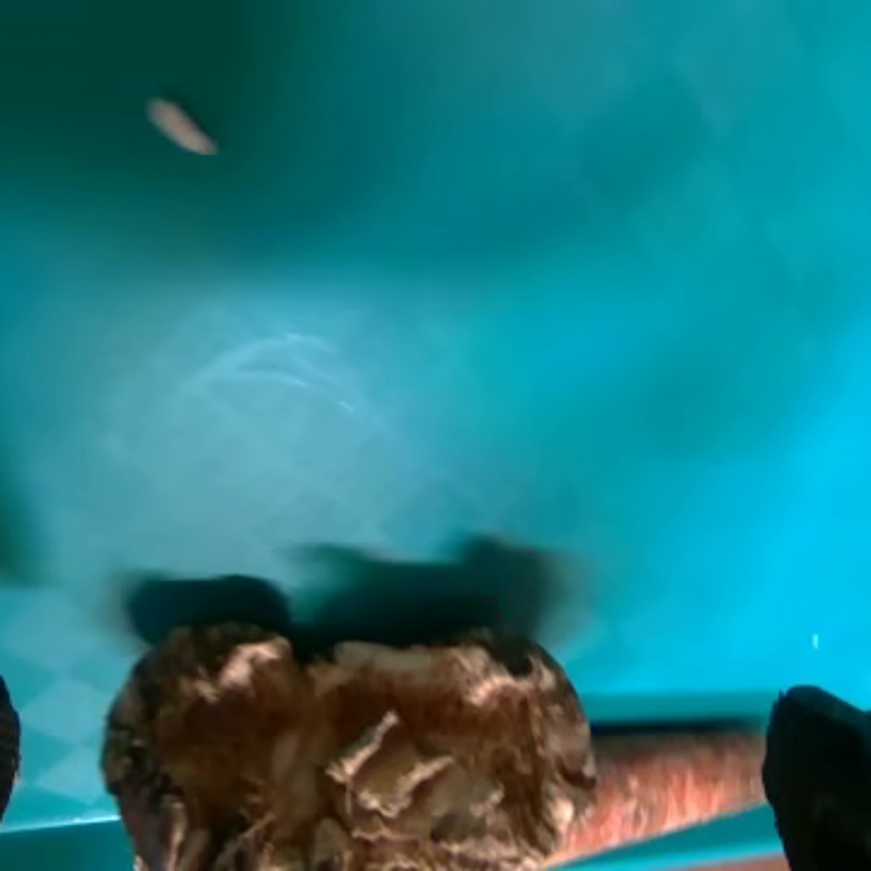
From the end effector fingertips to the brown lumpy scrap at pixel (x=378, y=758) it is 1.5 centimeters.
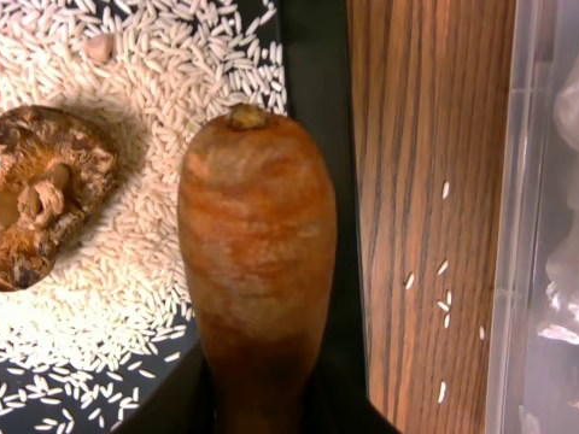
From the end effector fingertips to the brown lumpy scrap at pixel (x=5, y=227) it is 9.0 centimeters.
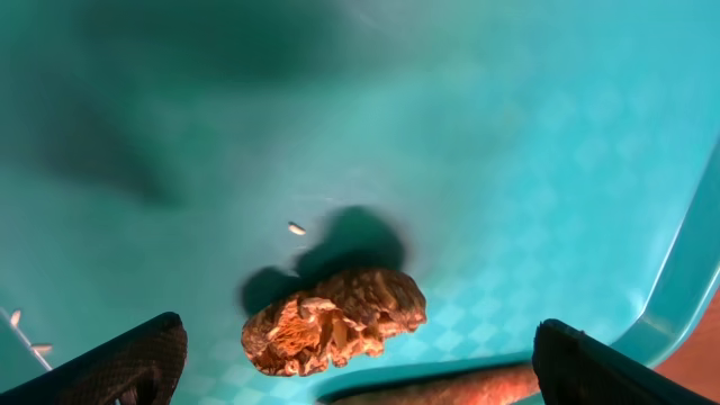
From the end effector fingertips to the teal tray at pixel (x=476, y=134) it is 7.5 centimeters.
